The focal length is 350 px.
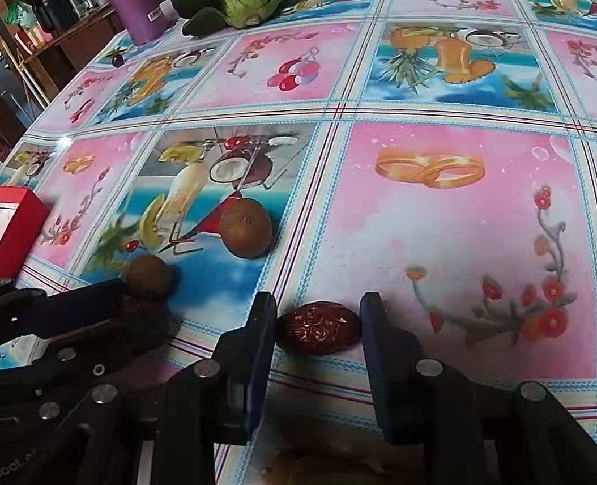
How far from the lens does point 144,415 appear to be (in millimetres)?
70

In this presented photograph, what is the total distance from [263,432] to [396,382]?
0.064m

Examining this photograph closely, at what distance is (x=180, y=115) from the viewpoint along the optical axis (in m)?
0.250

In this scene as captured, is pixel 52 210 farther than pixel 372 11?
No

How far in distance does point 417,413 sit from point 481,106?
0.173 meters

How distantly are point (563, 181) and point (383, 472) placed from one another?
0.149 metres

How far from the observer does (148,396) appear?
7.5cm

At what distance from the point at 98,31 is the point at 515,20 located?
5.091ft

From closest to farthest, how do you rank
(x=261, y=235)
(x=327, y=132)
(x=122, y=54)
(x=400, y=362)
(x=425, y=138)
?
1. (x=400, y=362)
2. (x=261, y=235)
3. (x=425, y=138)
4. (x=327, y=132)
5. (x=122, y=54)

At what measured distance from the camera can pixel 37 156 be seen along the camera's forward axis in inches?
12.65

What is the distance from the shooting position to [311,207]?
165 millimetres

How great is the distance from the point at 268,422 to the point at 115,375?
3.18 inches

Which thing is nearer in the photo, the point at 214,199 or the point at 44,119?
the point at 214,199

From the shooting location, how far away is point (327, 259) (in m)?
0.148

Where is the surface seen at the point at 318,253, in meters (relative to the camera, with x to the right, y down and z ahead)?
(0.009, 0.005, 0.151)

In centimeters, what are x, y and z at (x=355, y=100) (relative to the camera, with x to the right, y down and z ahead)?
(3.5, -8.7, 20.0)

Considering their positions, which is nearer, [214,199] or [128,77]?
[214,199]

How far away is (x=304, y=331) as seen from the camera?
0.390ft

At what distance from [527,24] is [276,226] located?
27.7cm

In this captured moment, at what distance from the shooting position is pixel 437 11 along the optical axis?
24.9cm

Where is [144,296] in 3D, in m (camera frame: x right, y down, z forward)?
(-0.071, 0.026, 0.148)

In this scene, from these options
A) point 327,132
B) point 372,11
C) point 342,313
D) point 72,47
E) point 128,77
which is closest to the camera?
point 342,313

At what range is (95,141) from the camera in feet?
0.912
